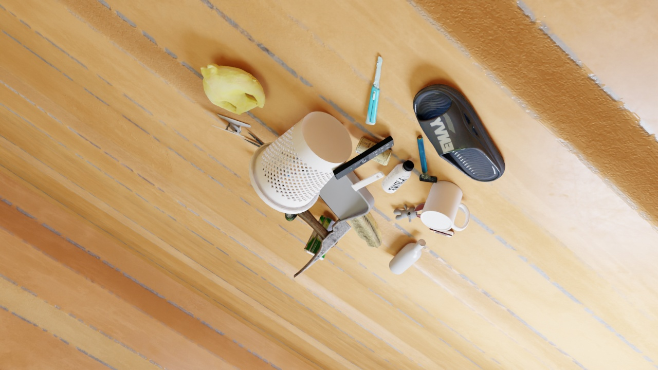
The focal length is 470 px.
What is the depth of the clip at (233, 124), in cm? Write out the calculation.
Edges: (217, 115), (251, 127)
Actual span across the line of sight ~ 9.6 cm
Span in the image = sqrt((251 - 217)**2 + (127 - 115)**2) = 36 px
Depth = focal length * actual span / span in the image = 470 * 9.6 / 36 = 125.3 cm
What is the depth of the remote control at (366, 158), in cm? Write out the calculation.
Edges: (334, 175), (393, 140)
Actual span across the line of sight ~ 15.2 cm
Span in the image = sqrt((393 - 334)**2 + (175 - 140)**2) = 69 px
Depth = focal length * actual span / span in the image = 470 * 15.2 / 69 = 103.5 cm
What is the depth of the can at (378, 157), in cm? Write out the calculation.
Edges: (357, 144), (390, 158)
Actual span across the line of sight ~ 8.2 cm
Span in the image = sqrt((390 - 357)**2 + (158 - 144)**2) = 36 px
Depth = focal length * actual span / span in the image = 470 * 8.2 / 36 = 107.1 cm
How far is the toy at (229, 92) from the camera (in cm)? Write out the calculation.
Edges: (200, 72), (265, 98)
Actual span across the line of sight ~ 16.2 cm
Span in the image = sqrt((265 - 200)**2 + (98 - 72)**2) = 70 px
Depth = focal length * actual span / span in the image = 470 * 16.2 / 70 = 108.8 cm
